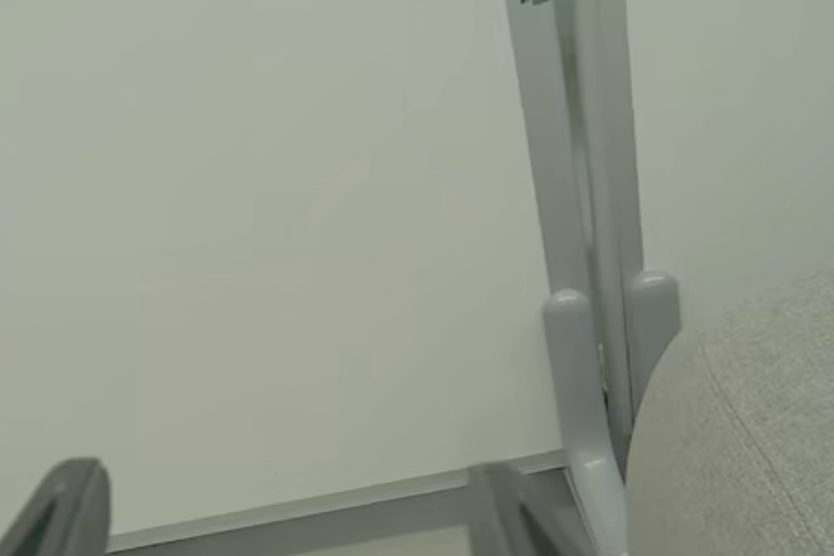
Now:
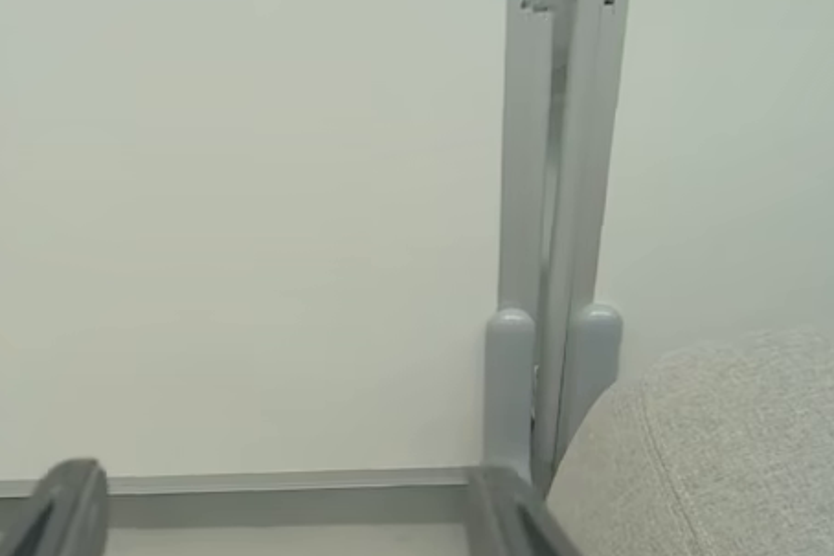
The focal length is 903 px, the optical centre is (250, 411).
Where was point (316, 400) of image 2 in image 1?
[390, 411]
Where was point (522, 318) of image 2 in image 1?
[576, 297]
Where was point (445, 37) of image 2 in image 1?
[452, 45]
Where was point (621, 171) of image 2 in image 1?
[648, 138]
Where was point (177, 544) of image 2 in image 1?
out of view
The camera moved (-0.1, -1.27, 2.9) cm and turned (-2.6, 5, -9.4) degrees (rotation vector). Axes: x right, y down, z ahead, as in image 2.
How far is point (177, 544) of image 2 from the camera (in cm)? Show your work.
Same point in image 1: out of view, so can't triangulate
Depth ≈ 89.6 cm
